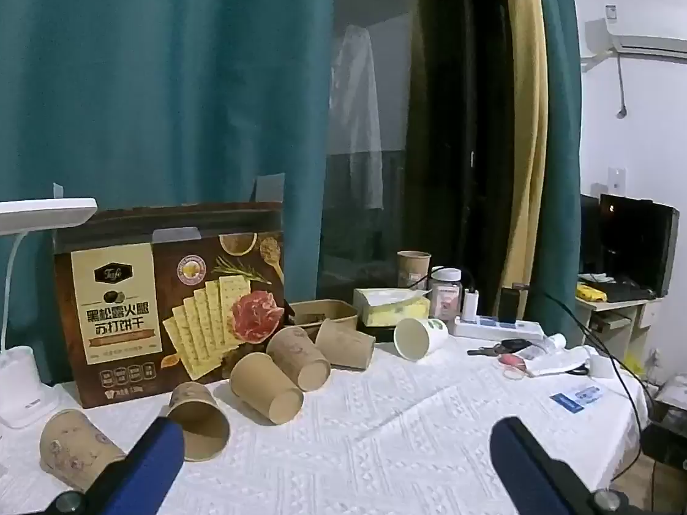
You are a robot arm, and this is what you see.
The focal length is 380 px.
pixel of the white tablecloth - x=340, y=495
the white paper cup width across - 9.4 centimeters
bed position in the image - not in this picture
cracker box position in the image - x=175, y=299
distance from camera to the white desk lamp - 38.1 centimeters
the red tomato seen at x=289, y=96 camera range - not in this picture
